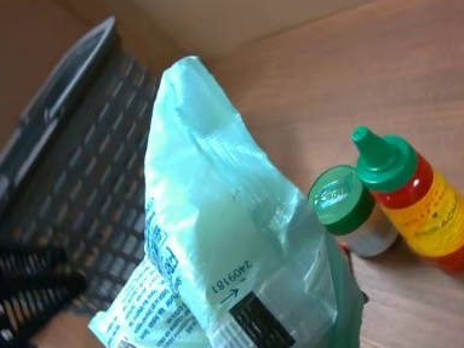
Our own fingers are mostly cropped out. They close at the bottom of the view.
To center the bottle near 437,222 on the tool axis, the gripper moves 12 centimeters to the right and 7 centimeters down.
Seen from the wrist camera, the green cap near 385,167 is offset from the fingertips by 7 centimeters to the right.
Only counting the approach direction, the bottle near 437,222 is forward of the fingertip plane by 19 centimeters.
